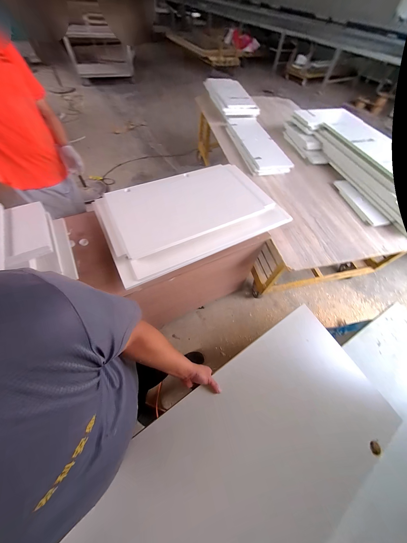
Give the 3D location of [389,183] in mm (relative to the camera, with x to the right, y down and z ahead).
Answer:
(1178, -559, 1182)

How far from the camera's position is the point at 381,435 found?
602 millimetres

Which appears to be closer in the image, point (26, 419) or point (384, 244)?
point (26, 419)

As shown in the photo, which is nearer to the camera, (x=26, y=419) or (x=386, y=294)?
(x=26, y=419)

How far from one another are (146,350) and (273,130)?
6.892ft

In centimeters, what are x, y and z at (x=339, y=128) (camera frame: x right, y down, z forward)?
(99.8, -104.6, 136.8)

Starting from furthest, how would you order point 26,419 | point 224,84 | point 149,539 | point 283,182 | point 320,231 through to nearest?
point 224,84
point 283,182
point 320,231
point 149,539
point 26,419

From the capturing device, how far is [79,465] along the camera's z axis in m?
0.254

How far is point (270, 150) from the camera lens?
60.60 inches

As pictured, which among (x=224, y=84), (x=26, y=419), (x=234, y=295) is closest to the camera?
(x=26, y=419)

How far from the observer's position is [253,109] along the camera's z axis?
167.6 centimetres

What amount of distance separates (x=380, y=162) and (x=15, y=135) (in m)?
2.145

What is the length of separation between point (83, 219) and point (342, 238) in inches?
59.52

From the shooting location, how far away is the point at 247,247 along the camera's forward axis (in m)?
1.022

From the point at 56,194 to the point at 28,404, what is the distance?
4.679 ft

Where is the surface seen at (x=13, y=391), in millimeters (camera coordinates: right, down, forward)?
(-147, 92, 143)

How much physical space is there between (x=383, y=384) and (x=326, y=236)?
772 millimetres

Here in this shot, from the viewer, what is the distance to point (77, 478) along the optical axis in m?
0.250

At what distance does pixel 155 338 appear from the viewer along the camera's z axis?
0.465m

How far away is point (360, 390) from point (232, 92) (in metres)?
2.600

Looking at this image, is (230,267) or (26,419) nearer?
(26,419)

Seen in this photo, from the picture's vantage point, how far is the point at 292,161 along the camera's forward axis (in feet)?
4.840

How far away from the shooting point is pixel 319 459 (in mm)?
611
